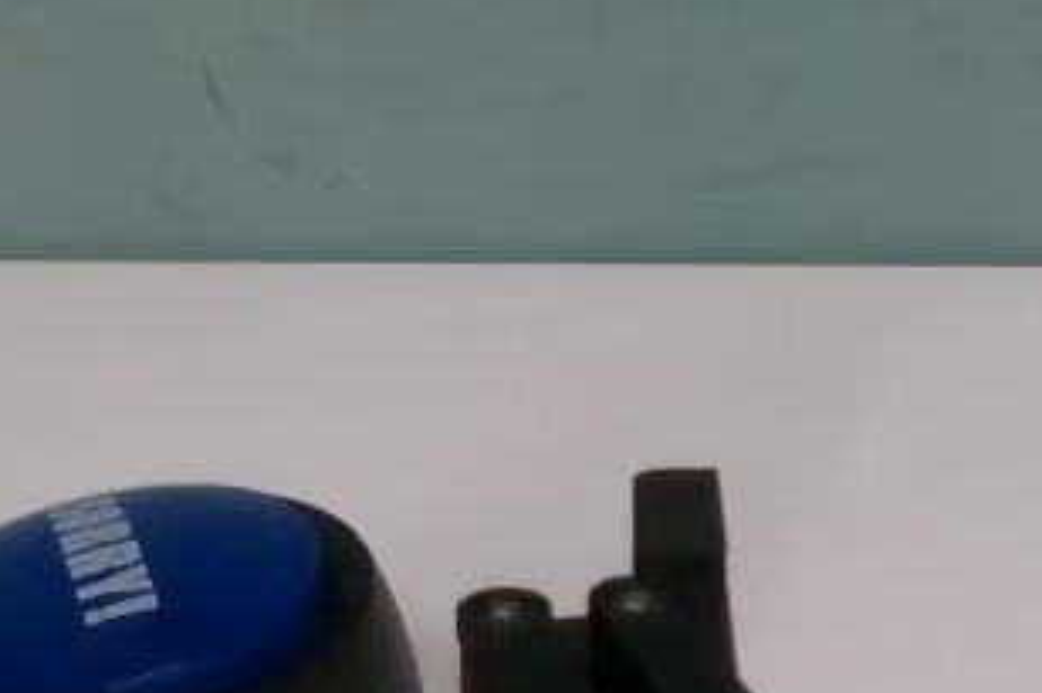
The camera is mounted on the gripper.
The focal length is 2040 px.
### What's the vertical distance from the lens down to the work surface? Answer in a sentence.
The camera is at 18.5cm.

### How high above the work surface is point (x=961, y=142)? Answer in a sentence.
It's 3.0cm up.

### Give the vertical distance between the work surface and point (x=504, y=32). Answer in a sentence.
Its height is 6.0cm.

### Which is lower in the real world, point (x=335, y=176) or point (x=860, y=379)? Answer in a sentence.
Point (x=860, y=379) is lower.

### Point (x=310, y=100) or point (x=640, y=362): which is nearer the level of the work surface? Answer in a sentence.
Point (x=640, y=362) is lower.

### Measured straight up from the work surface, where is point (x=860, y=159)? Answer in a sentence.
Its height is 2.6cm.

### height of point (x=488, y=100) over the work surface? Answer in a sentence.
It's 4.2cm up.

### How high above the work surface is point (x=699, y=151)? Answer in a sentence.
Its height is 2.8cm.

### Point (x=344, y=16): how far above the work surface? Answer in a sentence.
It's 6.5cm up.

